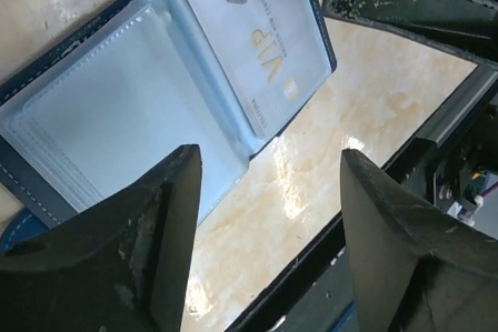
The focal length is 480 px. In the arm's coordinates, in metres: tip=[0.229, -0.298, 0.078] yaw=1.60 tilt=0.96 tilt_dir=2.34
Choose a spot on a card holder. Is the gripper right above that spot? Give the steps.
Card holder: at (195, 66)
Going straight down, the gripper lands at: (164, 122)
Error right in the picture: about 0.015 m
Error up in the picture: about 0.020 m
Picture right, in the arm's axes = (cos(yaw), sin(yaw)) = (cos(1.60), sin(1.60)) = (-0.029, 1.000)
Picture up, in the arm's axes = (-sin(yaw), cos(yaw)) = (-1.000, -0.029)
Move = error right * picture right + error up * picture up = 0.015 * (-0.029, 1.000) + 0.020 * (-1.000, -0.029) = (-0.020, 0.014) m
Target = tip + move = (0.229, -0.298) + (-0.020, 0.014) = (0.209, -0.284) m
Distance to move = sqrt((-0.020)^2 + 0.014^2) = 0.024 m
Lined up (within 0.02 m)? 0.024 >= 0.02, so no
